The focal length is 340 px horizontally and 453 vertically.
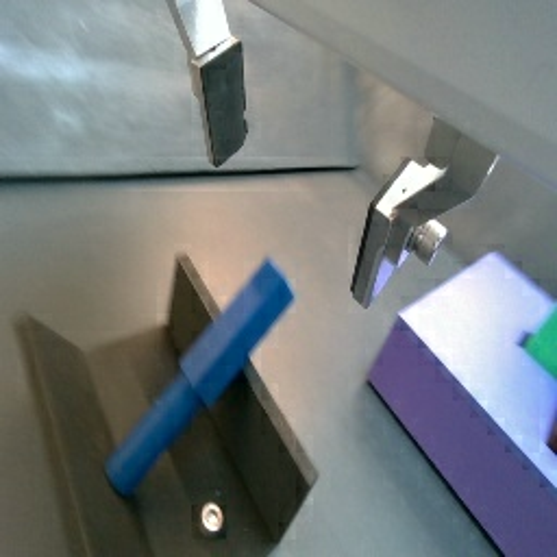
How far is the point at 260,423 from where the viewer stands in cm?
16.0

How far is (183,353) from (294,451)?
9.2 cm

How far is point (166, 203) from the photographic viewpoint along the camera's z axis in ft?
1.051

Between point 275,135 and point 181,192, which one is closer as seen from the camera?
point 181,192

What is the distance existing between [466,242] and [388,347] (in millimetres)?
298

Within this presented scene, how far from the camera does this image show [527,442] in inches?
7.75

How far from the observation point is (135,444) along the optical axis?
0.482 ft

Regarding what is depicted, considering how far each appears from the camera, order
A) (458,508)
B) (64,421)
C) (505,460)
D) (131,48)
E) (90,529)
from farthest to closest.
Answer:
(131,48), (458,508), (505,460), (64,421), (90,529)

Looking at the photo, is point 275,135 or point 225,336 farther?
point 275,135

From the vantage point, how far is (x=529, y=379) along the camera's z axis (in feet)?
0.796

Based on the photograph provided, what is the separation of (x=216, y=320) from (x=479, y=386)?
0.569 feet

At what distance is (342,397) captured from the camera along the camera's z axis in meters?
0.247

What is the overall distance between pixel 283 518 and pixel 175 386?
6.8cm

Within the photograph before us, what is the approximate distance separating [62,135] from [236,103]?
208 mm

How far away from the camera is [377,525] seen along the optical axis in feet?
0.637

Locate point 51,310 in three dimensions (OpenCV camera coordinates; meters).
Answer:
(-0.136, 0.015, 0.207)

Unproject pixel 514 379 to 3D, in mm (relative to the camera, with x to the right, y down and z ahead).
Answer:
(170, 53, 235)

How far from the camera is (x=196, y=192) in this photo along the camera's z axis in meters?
0.352

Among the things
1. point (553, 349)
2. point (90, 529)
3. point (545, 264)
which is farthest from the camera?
point (545, 264)

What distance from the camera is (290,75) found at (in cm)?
47.7

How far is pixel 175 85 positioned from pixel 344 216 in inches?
9.26

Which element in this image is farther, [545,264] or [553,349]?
[545,264]

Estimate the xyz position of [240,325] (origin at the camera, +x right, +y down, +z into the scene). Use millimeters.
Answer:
(-14, 16, 151)
